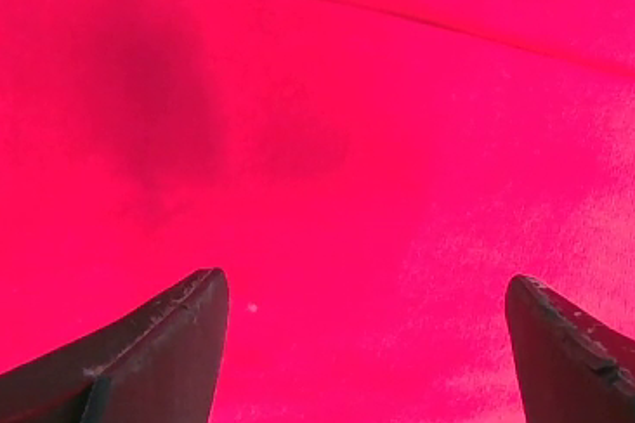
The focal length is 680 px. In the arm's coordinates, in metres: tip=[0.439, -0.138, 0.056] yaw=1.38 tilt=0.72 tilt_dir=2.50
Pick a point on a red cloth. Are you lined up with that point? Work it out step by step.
Red cloth: pixel (379, 51)
Spot straight below the gripper: (318, 244)
Gap right in the picture ~ 0.016 m
Gap up in the picture ~ 0.051 m
Picture right, in the arm's axes = (cos(yaw), sin(yaw)) = (cos(1.38), sin(1.38)) = (0.190, 0.982)
Picture up, in the arm's axes = (-sin(yaw), cos(yaw)) = (-0.982, 0.190)
Move = gap right * picture right + gap up * picture up = 0.016 * (0.190, 0.982) + 0.051 * (-0.982, 0.190) = (-0.047, 0.025) m
Target = tip + move = (0.439, -0.138) + (-0.047, 0.025) = (0.392, -0.113) m
Distance to move = sqrt((-0.047)**2 + 0.025**2) = 0.053 m
Lined up (within 0.02 m)? 0.053 >= 0.02, so no
